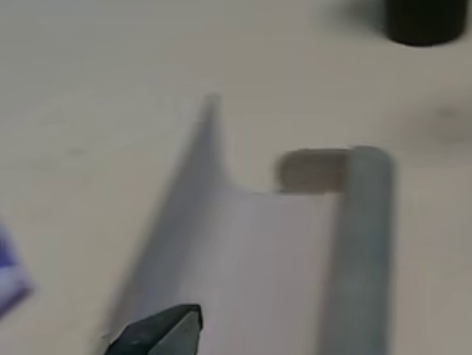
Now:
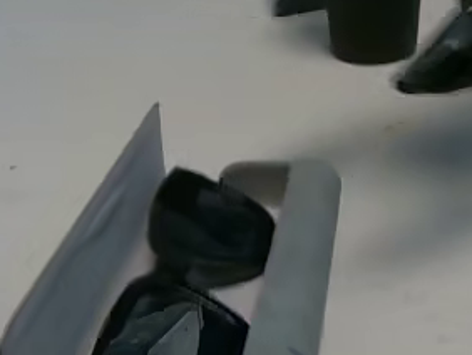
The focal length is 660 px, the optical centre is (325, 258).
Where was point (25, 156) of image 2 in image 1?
[88, 143]
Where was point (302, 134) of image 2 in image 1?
[358, 119]
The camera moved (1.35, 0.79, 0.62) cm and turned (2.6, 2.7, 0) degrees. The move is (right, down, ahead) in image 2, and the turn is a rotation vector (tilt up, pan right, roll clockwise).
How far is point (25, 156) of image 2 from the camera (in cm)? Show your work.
Same point in image 1: (88, 143)
Lens distortion: small
Without the rotation = (88, 143) rotated by (-2.6, -2.7, 0) degrees = (54, 172)
Shift in x = 54 - 25 = 29 px
Pixels from centre = 54 - 325 = -271 px
Depth = (focal length × move right - pixels from centre × move ahead) / shift = (660 × 1.35 - (-271) × 0.62) / 29 = (891 - (-168.02)) / 29 = 1059.02 / 29 = 36.5 cm
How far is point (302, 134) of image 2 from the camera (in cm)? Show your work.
Same point in image 1: (358, 119)
Lens distortion: small
Without the rotation = (358, 119) rotated by (-2.6, -2.7, 0) degrees = (327, 150)
Shift in x = 327 - 302 = 25 px
Pixels from centre = 327 - 325 = 2 px
Depth = (focal length × move right - pixels from centre × move ahead) / shift = (660 × 1.35 - 2 × 0.62) / 25 = (891 - 1.24) / 25 = 889.76 / 25 = 35.6 cm
